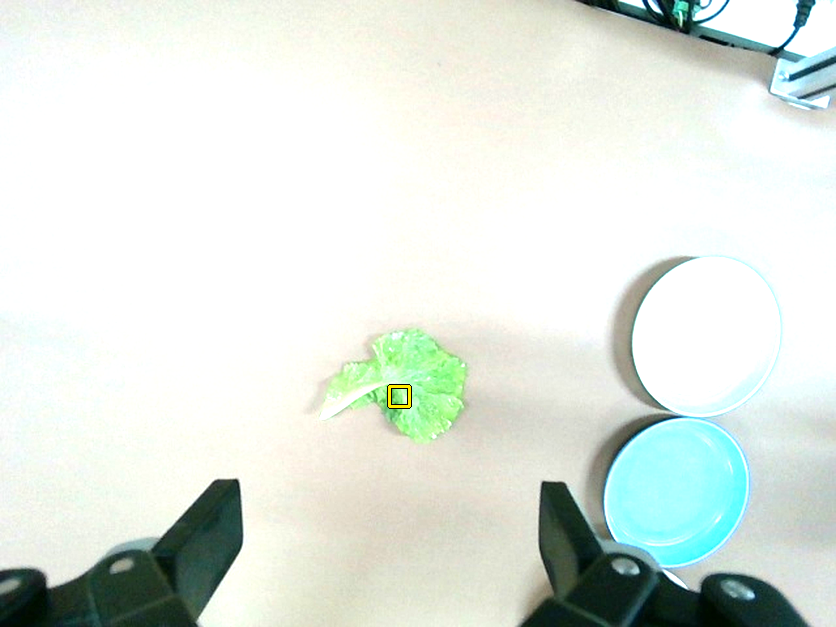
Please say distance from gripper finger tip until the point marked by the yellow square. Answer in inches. 16.6
